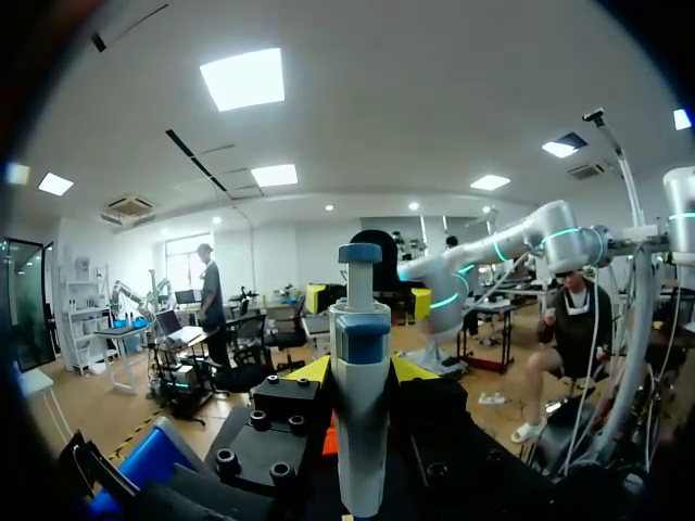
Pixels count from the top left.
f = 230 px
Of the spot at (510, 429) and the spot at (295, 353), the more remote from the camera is the spot at (295, 353).
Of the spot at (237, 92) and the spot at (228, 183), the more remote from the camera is the spot at (228, 183).
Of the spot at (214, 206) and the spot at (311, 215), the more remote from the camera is the spot at (311, 215).
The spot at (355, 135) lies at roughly 2.20 m from the camera.
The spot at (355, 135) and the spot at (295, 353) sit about 3.05 m from each other.
